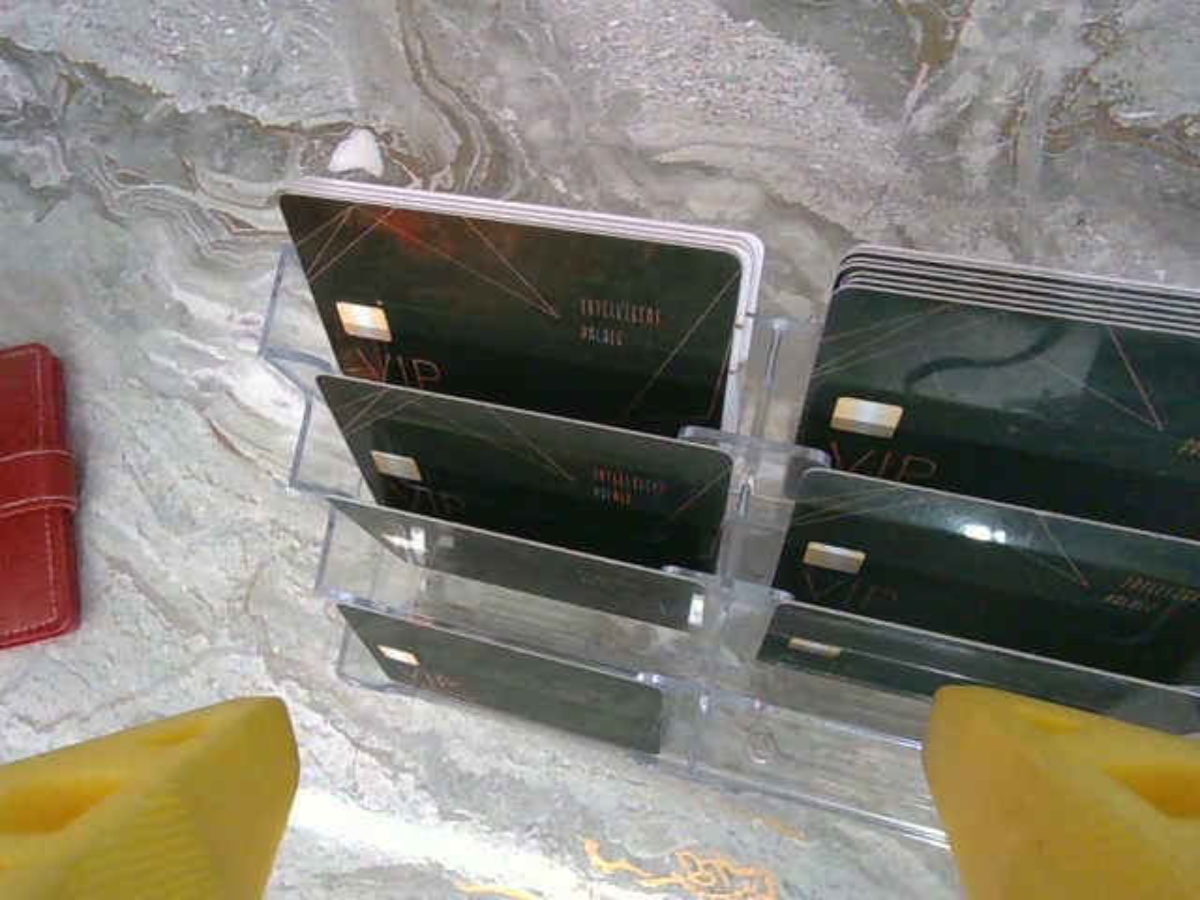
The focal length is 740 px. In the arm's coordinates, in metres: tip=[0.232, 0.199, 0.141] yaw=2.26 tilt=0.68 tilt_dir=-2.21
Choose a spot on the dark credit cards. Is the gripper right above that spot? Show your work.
Dark credit cards: at (544, 338)
Going straight down, the gripper lands at: (691, 660)
Offset right in the picture ≈ -0.017 m
Offset up in the picture ≈ 0.064 m
Picture right, in the arm's axes = (cos(yaw), sin(yaw)) = (cos(2.26), sin(2.26)) = (-0.636, 0.772)
Picture up, in the arm's axes = (-sin(yaw), cos(yaw)) = (-0.772, -0.636)
Move = offset right × picture right + offset up × picture up = -0.017 × (-0.636, 0.772) + 0.064 × (-0.772, -0.636) = (-0.039, -0.054) m
Target = tip + move = (0.232, 0.199) + (-0.039, -0.054) = (0.193, 0.145) m
Distance to move = √((-0.039)² + (-0.054)²) = 0.067 m
Lined up (within 0.02 m)? 0.067 ≥ 0.02, so no
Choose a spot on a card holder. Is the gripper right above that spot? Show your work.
Card holder: at (34, 492)
Going straight down, the gripper lands at: (691, 660)
Offset right in the picture ≈ -0.219 m
Offset up in the picture ≈ 0.057 m
Picture right, in the arm's axes = (cos(yaw), sin(yaw)) = (cos(2.26), sin(2.26)) = (-0.636, 0.772)
Picture up, in the arm's axes = (-sin(yaw), cos(yaw)) = (-0.772, -0.636)
Move = offset right × picture right + offset up × picture up = -0.219 × (-0.636, 0.772) + 0.057 × (-0.772, -0.636) = (0.095, -0.205) m
Target = tip + move = (0.232, 0.199) + (0.095, -0.205) = (0.327, -0.006) m
Distance to move = √(0.095² + (-0.205)²) = 0.226 m
Lined up (within 0.02 m)? 0.226 ≥ 0.02, so no
